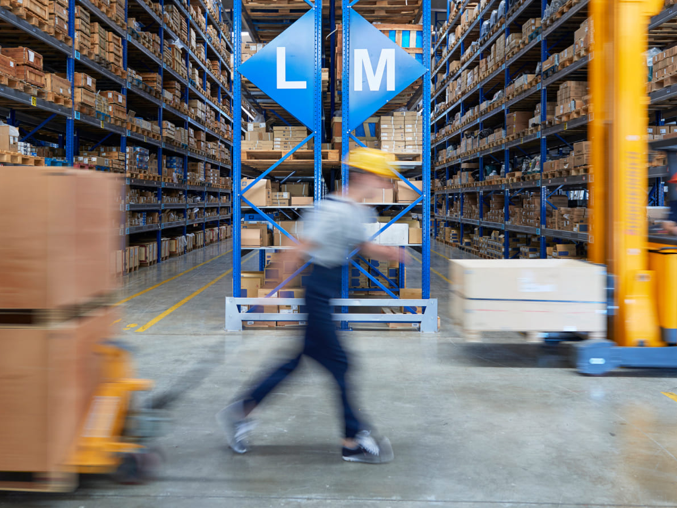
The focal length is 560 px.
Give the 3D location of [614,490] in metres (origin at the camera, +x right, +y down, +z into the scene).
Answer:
(1.46, 1.25, 3.03)

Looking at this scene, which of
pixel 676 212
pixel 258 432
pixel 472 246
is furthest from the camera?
pixel 472 246

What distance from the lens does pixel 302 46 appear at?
260 inches

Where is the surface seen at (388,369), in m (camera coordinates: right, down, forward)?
(0.46, 1.07, 5.21)

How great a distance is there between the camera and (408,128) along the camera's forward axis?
23.2 ft

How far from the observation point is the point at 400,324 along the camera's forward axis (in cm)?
715

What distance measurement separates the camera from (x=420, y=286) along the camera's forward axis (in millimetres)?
10628

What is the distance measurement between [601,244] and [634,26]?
6.01 ft

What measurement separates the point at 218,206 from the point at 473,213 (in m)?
10.8

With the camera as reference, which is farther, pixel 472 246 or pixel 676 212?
pixel 472 246

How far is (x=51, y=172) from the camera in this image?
2440mm

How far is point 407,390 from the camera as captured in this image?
15.2 feet

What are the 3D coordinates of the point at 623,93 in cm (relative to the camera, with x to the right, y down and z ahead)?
(237, -133, 475)

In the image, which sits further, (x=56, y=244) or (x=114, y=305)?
(x=114, y=305)

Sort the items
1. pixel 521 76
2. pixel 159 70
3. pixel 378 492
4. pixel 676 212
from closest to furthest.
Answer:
pixel 378 492, pixel 676 212, pixel 521 76, pixel 159 70

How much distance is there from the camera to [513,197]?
52.9ft

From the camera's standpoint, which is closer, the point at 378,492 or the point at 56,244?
the point at 56,244

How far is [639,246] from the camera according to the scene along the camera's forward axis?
4875 mm

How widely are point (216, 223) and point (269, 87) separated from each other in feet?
60.4

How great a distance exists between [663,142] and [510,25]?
9030 millimetres

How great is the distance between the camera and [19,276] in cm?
244

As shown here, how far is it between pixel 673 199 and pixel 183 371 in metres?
4.69

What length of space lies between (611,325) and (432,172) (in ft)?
67.4
